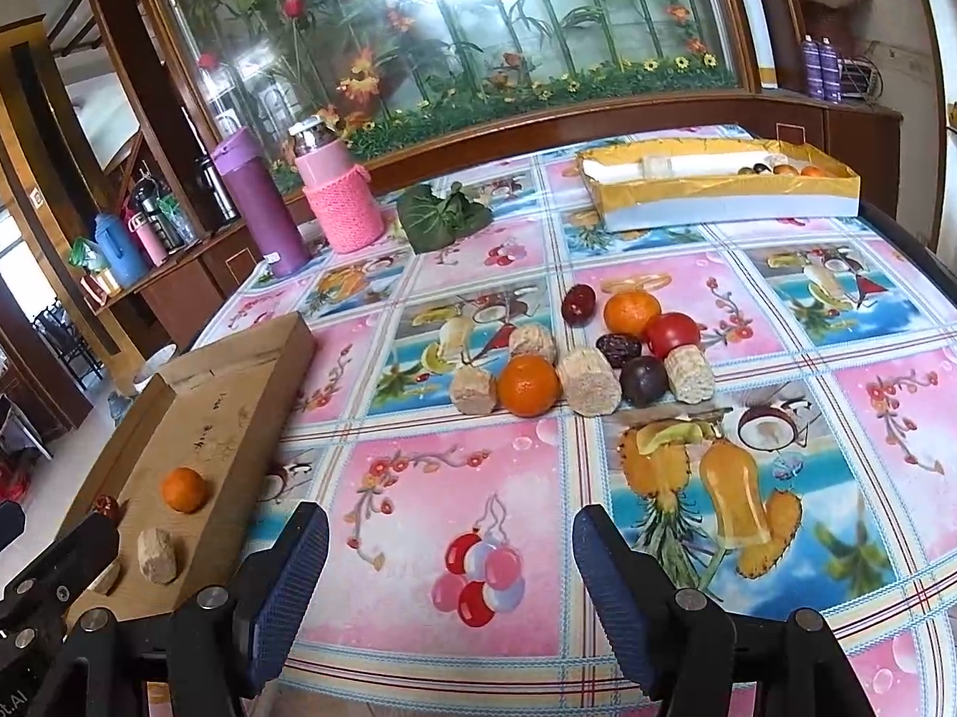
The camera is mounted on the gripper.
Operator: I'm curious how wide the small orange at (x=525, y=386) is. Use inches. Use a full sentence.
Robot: Measured across, the small orange at (x=525, y=386) comes to 1.3 in.
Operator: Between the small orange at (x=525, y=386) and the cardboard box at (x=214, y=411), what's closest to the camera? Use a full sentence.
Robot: Measured from the camera, the closer of the small orange at (x=525, y=386) and the cardboard box at (x=214, y=411) is the small orange.
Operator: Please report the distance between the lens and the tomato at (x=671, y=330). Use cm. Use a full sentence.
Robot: The camera is separated from the tomato at (x=671, y=330) by 21.4 cm.
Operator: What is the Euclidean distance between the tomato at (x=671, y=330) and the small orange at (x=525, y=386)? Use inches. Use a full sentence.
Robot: A straight line from the tomato at (x=671, y=330) to the small orange at (x=525, y=386) would be 3.4 in long.
